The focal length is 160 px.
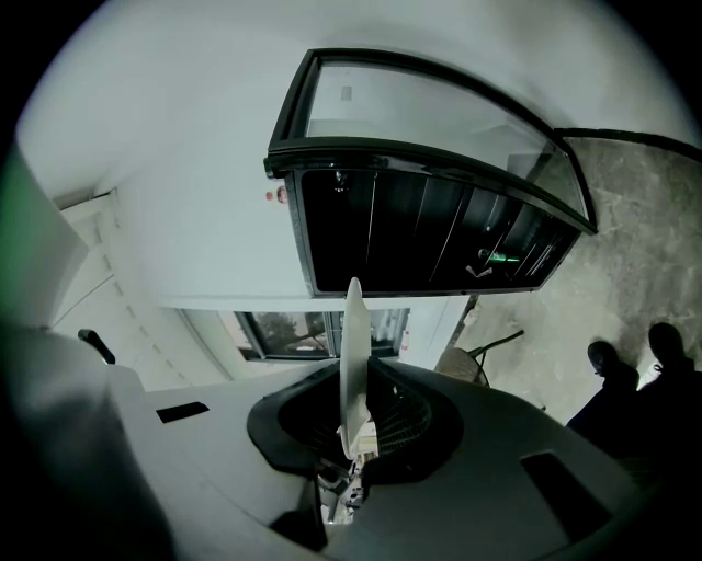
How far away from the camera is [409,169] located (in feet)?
0.723

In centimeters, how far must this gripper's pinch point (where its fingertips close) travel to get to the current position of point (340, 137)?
25.0

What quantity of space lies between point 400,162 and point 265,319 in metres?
1.563

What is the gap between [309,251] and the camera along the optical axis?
36.5cm

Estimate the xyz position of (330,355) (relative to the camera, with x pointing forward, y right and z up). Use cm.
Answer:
(158.1, -28.7, -78.9)

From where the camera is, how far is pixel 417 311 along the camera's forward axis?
118.9cm

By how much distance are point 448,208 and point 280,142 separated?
592 millimetres

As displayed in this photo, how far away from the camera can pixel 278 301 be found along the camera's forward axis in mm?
890

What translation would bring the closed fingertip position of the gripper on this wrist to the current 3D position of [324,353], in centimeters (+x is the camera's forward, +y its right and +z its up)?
(149.6, -35.2, -72.4)

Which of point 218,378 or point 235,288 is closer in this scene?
point 235,288

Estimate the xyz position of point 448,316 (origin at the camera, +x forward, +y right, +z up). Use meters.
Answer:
(1.047, 0.612, -0.262)

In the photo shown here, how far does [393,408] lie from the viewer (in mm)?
80

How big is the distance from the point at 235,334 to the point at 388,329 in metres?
1.530

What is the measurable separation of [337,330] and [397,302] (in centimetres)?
70.5

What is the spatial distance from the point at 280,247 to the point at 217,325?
127.2 cm

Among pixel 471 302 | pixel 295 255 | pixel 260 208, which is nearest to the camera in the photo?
pixel 260 208

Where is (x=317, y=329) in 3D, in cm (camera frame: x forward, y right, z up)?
(144.7, -37.7, -46.7)

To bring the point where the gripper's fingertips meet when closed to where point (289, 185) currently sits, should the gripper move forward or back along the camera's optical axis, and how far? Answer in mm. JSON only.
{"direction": "forward", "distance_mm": 158}

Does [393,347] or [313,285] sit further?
[393,347]

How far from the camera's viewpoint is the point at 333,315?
133.3 cm

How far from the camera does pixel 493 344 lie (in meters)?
0.620

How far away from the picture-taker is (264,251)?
682 millimetres

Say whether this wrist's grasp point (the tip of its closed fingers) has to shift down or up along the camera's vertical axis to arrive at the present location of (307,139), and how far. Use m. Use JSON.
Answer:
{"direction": "up", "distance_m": 0.236}

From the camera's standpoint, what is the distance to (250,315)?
133.2cm

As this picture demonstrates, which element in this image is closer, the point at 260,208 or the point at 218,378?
the point at 260,208

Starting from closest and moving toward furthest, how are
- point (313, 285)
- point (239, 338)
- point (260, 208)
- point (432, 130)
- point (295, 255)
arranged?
1. point (432, 130)
2. point (313, 285)
3. point (260, 208)
4. point (295, 255)
5. point (239, 338)

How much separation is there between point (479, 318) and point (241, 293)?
152.7 centimetres
